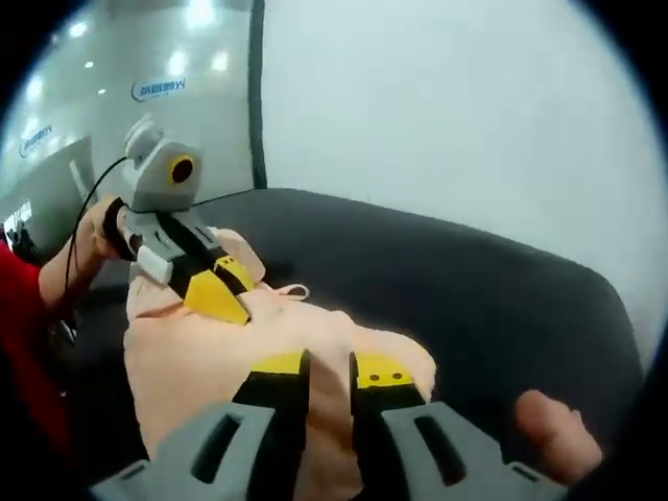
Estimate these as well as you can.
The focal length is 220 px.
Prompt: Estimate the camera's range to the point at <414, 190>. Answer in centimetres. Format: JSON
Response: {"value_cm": 49.0}

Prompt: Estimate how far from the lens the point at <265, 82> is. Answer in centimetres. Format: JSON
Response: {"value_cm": 73.2}

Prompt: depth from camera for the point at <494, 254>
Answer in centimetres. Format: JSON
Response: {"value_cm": 28.4}

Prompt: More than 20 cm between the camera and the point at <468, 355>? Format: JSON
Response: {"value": false}

